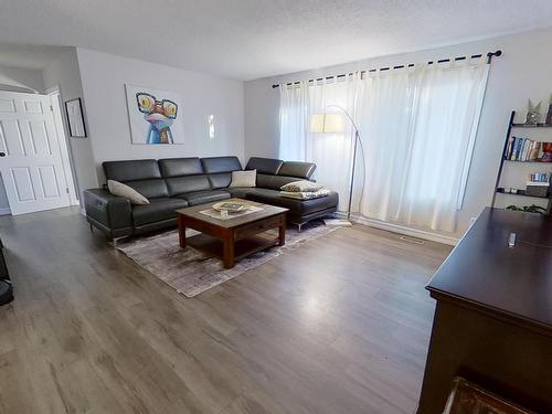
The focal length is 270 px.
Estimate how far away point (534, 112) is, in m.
2.686
